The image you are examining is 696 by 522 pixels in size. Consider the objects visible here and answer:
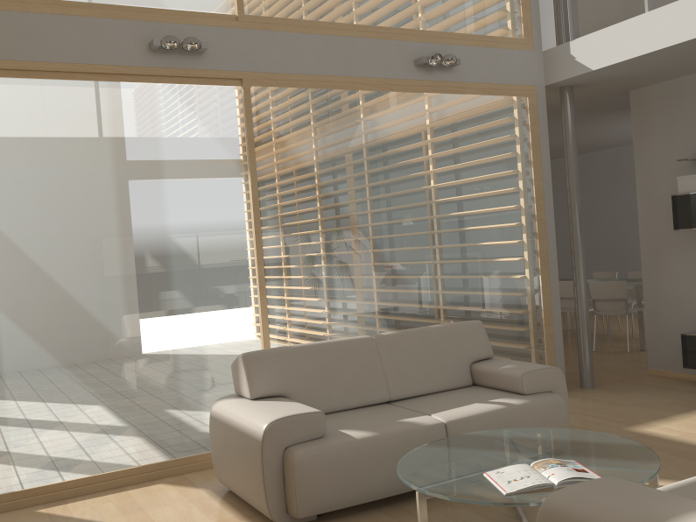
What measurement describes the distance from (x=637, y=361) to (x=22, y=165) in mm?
6164

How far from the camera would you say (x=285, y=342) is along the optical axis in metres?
5.57

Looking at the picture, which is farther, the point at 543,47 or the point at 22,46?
the point at 543,47

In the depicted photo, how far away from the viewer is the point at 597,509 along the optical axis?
92.0 inches

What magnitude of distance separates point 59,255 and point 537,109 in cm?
407

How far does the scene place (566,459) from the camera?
354 centimetres

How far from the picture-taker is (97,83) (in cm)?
505

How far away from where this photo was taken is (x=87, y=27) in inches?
197

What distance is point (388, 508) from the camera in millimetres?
4185

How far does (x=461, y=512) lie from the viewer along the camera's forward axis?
4.02 meters

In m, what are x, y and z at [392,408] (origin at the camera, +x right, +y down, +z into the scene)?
(0.27, 0.90, 4.71)

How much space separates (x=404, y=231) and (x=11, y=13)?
305 cm

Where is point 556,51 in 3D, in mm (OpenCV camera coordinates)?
(1785, -1796, 6568)

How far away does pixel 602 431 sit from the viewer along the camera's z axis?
17.6 ft

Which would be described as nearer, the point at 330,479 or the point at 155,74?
the point at 330,479

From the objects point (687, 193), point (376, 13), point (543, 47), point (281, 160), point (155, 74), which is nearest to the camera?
point (155, 74)

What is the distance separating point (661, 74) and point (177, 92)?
4.09 m

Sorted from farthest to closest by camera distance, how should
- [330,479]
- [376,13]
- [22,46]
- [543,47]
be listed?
[543,47] → [376,13] → [22,46] → [330,479]

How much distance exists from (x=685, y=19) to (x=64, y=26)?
4.19m

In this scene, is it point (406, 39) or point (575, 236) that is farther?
point (575, 236)

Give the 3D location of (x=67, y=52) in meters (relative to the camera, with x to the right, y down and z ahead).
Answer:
(-1.75, -1.30, 4.94)

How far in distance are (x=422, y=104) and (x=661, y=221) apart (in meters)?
2.63

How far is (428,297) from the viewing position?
6.13 m
